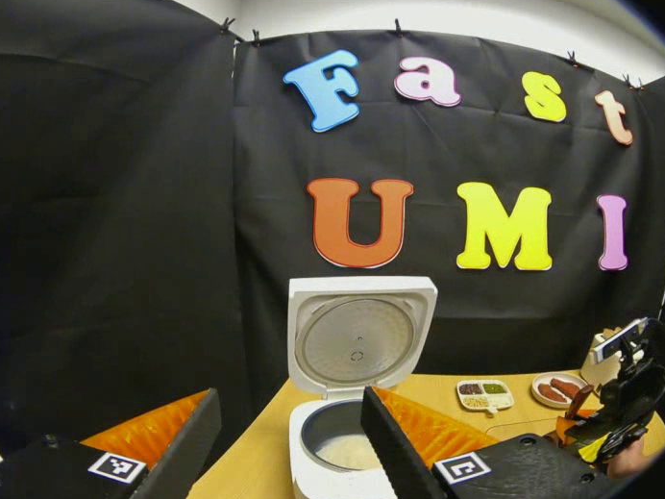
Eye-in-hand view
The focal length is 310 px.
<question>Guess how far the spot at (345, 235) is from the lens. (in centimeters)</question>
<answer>89.1 centimeters</answer>
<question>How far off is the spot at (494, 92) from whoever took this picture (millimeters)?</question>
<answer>784 millimeters</answer>
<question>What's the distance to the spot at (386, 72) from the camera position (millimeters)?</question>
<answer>840 millimeters</answer>
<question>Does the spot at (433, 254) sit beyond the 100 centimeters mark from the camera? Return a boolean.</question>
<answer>false</answer>
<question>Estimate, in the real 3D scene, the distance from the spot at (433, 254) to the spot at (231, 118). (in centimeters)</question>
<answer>78.9 centimeters</answer>
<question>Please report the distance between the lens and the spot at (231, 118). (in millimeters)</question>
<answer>873 millimeters</answer>
